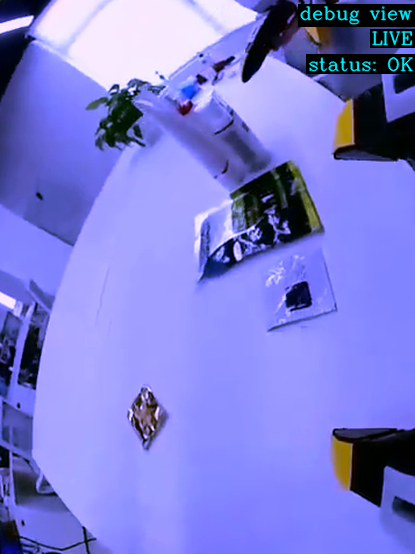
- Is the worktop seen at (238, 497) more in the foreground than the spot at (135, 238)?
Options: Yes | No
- Yes
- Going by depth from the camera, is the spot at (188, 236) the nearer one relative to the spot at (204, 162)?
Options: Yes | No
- No
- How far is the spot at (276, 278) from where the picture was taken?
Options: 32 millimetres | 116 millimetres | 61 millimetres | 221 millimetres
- 221 millimetres
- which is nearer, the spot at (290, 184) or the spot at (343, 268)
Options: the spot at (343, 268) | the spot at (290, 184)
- the spot at (343, 268)
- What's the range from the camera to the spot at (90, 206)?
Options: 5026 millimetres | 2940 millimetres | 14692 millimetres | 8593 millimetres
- 2940 millimetres
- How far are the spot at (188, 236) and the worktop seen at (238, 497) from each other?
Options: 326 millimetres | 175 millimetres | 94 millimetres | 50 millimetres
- 326 millimetres
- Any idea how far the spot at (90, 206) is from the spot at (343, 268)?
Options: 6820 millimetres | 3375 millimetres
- 3375 millimetres
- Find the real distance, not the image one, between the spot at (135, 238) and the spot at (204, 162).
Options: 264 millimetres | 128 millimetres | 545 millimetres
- 264 millimetres
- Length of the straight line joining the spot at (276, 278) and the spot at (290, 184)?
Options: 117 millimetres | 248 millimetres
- 117 millimetres
